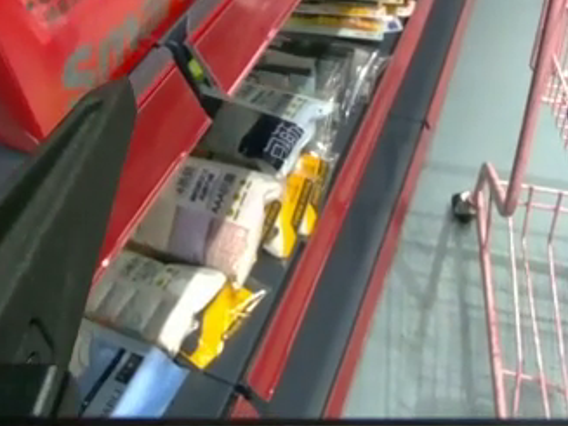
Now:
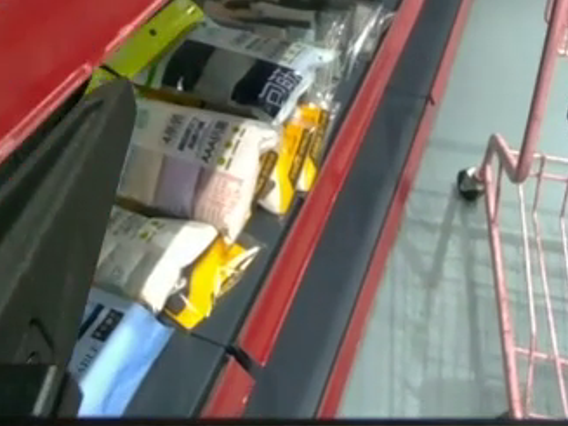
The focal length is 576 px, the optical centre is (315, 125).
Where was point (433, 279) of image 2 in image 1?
[428, 300]
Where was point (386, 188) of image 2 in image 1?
[383, 213]
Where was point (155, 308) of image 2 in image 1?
[171, 350]
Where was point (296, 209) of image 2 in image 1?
[298, 252]
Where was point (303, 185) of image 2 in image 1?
[304, 229]
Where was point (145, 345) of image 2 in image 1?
[162, 386]
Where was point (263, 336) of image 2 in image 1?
[268, 372]
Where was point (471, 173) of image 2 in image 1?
[465, 197]
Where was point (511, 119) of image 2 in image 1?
[502, 141]
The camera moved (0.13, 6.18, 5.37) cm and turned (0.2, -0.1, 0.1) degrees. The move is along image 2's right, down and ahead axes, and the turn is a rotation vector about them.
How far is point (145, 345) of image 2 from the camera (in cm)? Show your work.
In image 1: (162, 386)
Lens distortion: small
Corrected for the turn = (162, 386) rotated by (-0.2, 0.1, -0.1) degrees = (163, 389)
Parallax in y = 389 - 345 = 44 px
Pixels from centre = 389 - 125 = 264 px
Depth = (focal length * move down - pixels from centre * move ahead) / parallax = (576 * 6.18 - 264 * 5.37) / 44 = (3559.68 - 1417.68) / 44 = 2142 / 44 = 48.7 cm
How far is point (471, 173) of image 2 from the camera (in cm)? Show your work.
In image 1: (465, 197)
Lens distortion: small
Corrected for the turn = (465, 197) rotated by (-0.2, 0.1, -0.1) degrees = (466, 199)
Parallax in y = 199 - 173 = 26 px
Pixels from centre = 199 - 125 = 74 px
Depth = (focal length * move down - pixels from centre * move ahead) / parallax = (576 * 6.18 - 74 * 5.37) / 26 = (3559.68 - 397.38) / 26 = 3162.3 / 26 = 121.6 cm
